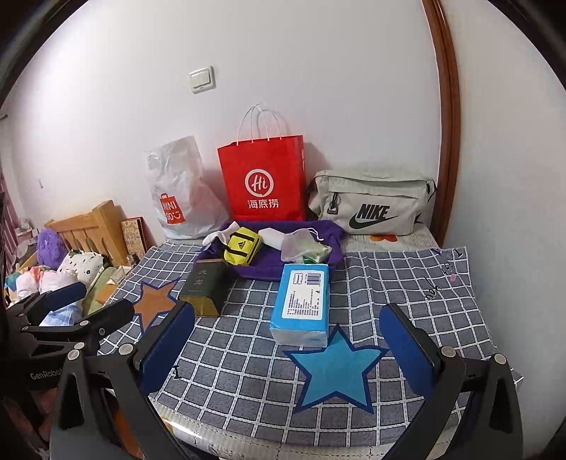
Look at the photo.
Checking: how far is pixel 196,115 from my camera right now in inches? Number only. 24.4
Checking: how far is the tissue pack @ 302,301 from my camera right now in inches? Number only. 14.0
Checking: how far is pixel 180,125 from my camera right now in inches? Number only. 25.3
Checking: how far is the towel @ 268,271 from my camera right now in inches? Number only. 18.6
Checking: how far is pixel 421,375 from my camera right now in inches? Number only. 2.4
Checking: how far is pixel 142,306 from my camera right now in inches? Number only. 17.1
